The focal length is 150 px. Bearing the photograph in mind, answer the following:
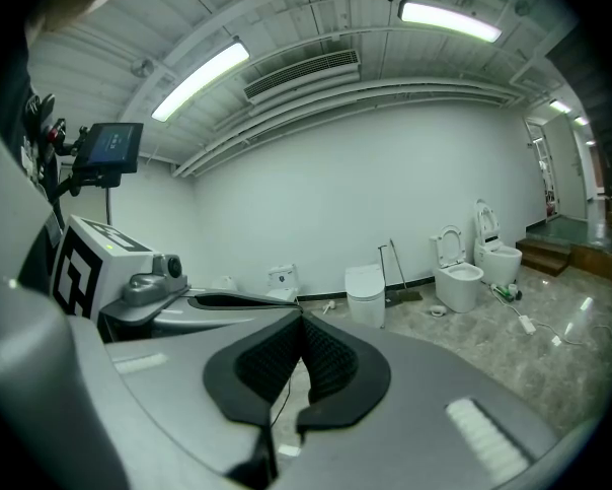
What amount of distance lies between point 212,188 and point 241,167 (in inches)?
26.20

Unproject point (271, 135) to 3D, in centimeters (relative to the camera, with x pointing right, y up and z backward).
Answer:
(-49.2, 154.2, -184.0)

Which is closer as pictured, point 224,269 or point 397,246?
point 397,246

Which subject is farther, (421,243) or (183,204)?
(183,204)

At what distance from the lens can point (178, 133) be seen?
1.45 m

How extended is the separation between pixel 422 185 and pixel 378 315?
1.65 metres

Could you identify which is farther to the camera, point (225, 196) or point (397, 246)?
point (225, 196)

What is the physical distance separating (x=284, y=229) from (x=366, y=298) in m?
1.38

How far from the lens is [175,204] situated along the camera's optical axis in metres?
1.99

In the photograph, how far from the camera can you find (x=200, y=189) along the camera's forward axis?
7.579ft

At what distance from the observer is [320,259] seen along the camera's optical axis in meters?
2.06

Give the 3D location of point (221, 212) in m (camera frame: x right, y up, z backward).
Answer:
(-1.381, 0.519, -2.276)

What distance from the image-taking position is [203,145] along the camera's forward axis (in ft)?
5.60

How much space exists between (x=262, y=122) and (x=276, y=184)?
0.84m

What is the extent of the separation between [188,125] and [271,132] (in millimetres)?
1164

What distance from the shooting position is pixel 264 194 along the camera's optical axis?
2064 mm

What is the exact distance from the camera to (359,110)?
5.027 ft

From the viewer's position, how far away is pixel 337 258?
2009 millimetres

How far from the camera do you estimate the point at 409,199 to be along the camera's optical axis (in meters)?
1.67

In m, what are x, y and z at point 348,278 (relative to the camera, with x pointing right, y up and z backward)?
(0.436, -0.349, -1.554)

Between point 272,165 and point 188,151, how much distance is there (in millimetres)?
1455
